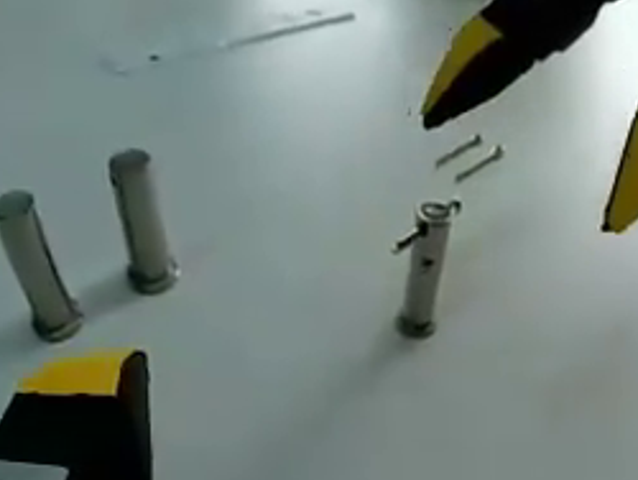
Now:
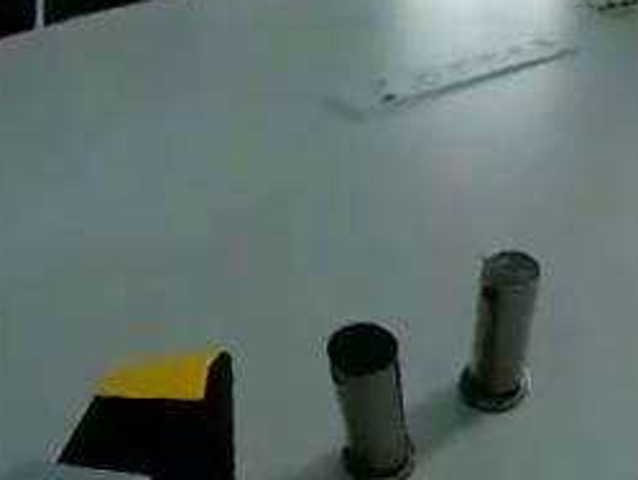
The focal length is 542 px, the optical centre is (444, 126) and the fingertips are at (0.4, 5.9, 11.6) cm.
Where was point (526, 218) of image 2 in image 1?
[236, 153]
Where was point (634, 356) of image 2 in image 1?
[288, 262]
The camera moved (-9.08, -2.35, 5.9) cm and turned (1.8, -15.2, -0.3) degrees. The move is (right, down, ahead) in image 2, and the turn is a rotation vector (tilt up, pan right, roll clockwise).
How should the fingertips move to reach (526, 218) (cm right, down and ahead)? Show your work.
Match in image 1: (236, 153)
Lens distortion: too large to triangulate
Depth by eye: about 29.9 cm
Right of the camera = (x - centre x) * depth / focal length = (526 - 444) * 29.9 / 542 = 4.5 cm
Down from the camera = (y - centre y) * depth / focal length = (218 - 126) * 29.9 / 542 = 5.1 cm
From the fingertips = (right, down, depth) - fingertips = (4.5, 5.1, 29.9) - (0.4, 5.9, 11.6) = (4.1, -0.8, 18.3) cm
Between the fingers? no
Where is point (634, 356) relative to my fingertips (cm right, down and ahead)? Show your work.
Match in image 1: (288, 262)
Lens distortion: too large to triangulate
Depth by eye: about 20.7 cm
Right of the camera: about 8.1 cm
Down from the camera: about 9.8 cm
From the fingertips = (right, down, depth) - fingertips = (8.1, 9.8, 20.7) - (0.4, 5.9, 11.6) = (7.7, 3.9, 9.1) cm
Between the fingers? no
